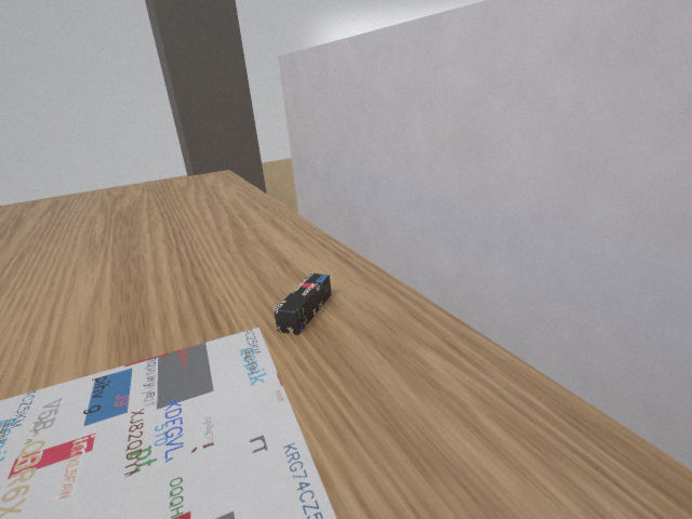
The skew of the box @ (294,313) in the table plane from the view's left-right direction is 68 degrees.
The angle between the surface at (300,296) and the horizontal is 1 degree.
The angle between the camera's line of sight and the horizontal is 24 degrees.
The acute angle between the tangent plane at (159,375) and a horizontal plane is 0 degrees.
